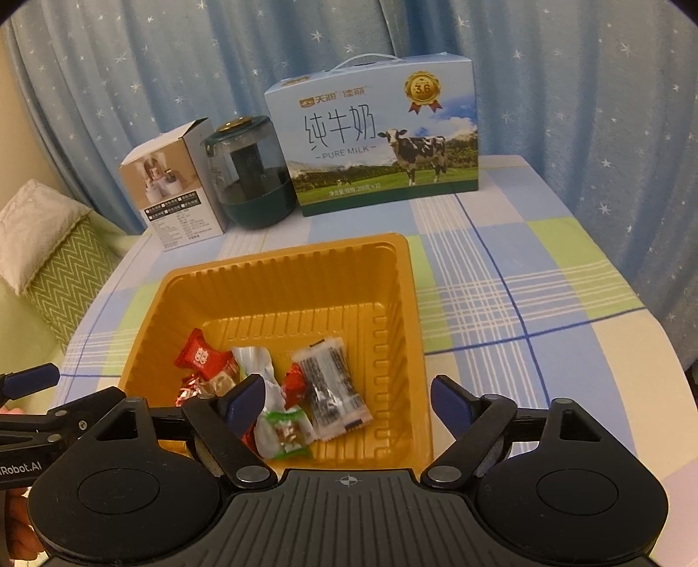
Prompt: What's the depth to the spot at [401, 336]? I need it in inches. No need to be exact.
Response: 9 in

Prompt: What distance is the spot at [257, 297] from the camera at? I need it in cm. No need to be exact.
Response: 34 cm

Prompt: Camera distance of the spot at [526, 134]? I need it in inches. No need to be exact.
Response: 21 in

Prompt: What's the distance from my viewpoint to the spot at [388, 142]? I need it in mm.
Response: 409 mm

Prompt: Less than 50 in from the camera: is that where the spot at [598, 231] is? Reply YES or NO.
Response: YES

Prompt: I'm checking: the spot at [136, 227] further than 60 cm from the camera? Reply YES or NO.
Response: YES

